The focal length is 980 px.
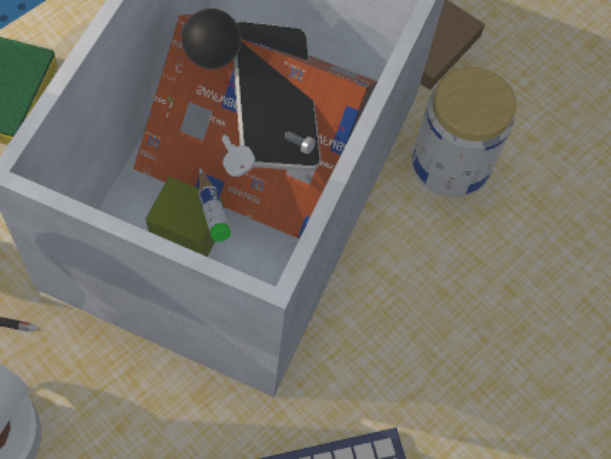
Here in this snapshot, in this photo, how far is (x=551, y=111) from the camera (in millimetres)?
1099

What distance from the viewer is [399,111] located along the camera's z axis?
97.9 cm

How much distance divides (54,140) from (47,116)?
3.7 centimetres

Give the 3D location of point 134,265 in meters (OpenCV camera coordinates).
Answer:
(-0.138, 0.029, 0.791)

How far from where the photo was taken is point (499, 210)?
3.406ft

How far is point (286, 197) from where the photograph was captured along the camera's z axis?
3.117 ft

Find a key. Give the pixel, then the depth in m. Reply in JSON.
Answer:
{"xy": [237, 158], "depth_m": 0.868}

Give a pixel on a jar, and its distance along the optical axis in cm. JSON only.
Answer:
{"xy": [463, 131], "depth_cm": 93.4}

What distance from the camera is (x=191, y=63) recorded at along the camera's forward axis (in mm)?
940

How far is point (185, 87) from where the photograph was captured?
947mm

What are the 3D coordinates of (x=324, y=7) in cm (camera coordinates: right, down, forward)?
(1.9, -22.6, 101.4)

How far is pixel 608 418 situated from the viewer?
94.3 centimetres

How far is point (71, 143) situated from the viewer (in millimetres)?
871

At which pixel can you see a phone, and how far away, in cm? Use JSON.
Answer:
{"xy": [274, 100], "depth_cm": 90.7}
